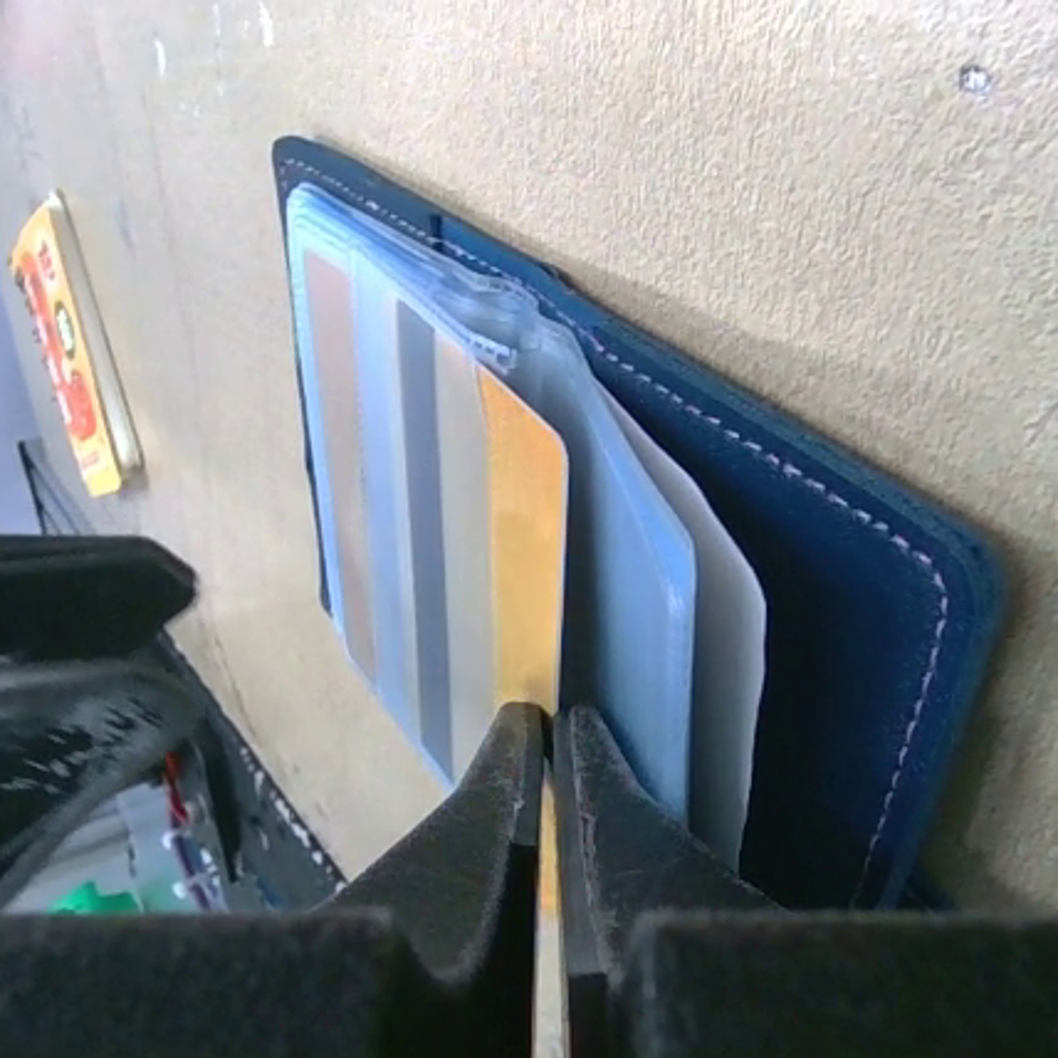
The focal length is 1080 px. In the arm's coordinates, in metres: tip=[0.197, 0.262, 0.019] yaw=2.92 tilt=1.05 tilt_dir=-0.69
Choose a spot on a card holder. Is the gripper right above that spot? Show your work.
Card holder: at (878, 574)
Where the gripper would land: (624, 693)
Error right in the image ≈ 0.046 m
Error up in the image ≈ 0.039 m
Image right, in the arm's axes = (cos(yaw), sin(yaw)) = (cos(2.92), sin(2.92)) = (-0.976, 0.220)
Image up, in the arm's axes = (-sin(yaw), cos(yaw)) = (-0.220, -0.976)
Move = error right × image right + error up × image up = 0.046 × (-0.976, 0.220) + 0.039 × (-0.220, -0.976) = (-0.053, -0.028) m
Target = tip + move = (0.197, 0.262) + (-0.053, -0.028) = (0.144, 0.234) m
Length of the move = √((-0.053)² + (-0.028)²) = 0.060 m
Lined up (within 0.02 m)? 0.060 ≥ 0.02, so no
